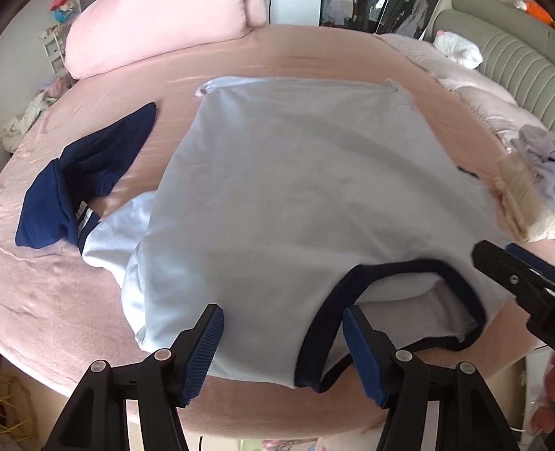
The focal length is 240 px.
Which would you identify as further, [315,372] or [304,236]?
[304,236]

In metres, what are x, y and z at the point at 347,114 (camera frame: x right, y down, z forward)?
(0.094, -0.156, 0.291)

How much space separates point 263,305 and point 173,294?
0.057m

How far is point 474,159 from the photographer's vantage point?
0.935 ft

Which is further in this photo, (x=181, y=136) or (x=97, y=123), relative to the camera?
(x=97, y=123)

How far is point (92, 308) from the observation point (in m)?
0.152

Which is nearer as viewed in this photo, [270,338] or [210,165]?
[270,338]

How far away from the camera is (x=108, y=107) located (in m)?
0.387

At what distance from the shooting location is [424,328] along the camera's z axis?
13.9 centimetres

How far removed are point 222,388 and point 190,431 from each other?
45 mm

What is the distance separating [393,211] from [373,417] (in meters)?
0.163

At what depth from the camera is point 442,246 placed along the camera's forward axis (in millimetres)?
158

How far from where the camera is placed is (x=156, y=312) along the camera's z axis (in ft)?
0.417

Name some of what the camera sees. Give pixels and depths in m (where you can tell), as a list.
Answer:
- pale blue shirt [292, 184]: 0.201 m
- pink bed sheet [56, 299]

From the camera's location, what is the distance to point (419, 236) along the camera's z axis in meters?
0.163

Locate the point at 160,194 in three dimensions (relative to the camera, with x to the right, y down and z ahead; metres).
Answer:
(-0.099, -0.028, 0.182)

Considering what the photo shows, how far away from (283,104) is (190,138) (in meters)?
0.145

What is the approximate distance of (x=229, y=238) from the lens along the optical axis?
15.7 cm
